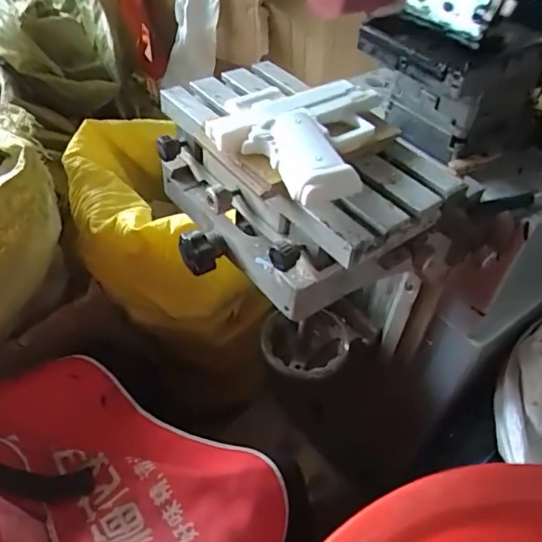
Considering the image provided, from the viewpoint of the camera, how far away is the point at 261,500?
19.87 inches

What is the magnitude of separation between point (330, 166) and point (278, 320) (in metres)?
0.393

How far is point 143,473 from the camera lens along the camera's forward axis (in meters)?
0.506

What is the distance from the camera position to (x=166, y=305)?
0.727 metres

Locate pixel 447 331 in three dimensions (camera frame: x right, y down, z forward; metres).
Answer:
(0.207, 0.071, 0.605)

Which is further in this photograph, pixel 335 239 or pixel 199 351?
pixel 199 351

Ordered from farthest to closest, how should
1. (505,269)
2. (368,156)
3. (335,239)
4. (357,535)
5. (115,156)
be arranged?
(115,156) > (505,269) > (357,535) > (368,156) > (335,239)

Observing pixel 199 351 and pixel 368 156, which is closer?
pixel 368 156

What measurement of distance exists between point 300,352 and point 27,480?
1.088 ft

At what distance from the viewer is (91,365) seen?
634 mm

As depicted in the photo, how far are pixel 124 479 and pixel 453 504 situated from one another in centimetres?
31.1

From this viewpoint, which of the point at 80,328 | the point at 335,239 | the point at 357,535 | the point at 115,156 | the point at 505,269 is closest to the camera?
the point at 335,239

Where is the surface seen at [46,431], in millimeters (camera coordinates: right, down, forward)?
(-257, 184, 590)

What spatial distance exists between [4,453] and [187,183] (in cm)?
31.1

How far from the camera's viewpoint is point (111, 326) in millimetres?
766

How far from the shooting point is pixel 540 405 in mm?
582

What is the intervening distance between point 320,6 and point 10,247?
40.2 centimetres

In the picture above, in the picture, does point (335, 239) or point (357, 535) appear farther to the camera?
point (357, 535)

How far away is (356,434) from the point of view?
0.926 metres

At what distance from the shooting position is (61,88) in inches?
32.40

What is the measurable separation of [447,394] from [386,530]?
0.225 metres

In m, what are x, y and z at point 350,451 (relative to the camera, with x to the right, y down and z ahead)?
(0.144, 0.326, 0.930)

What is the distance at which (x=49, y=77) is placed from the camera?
80.1 cm
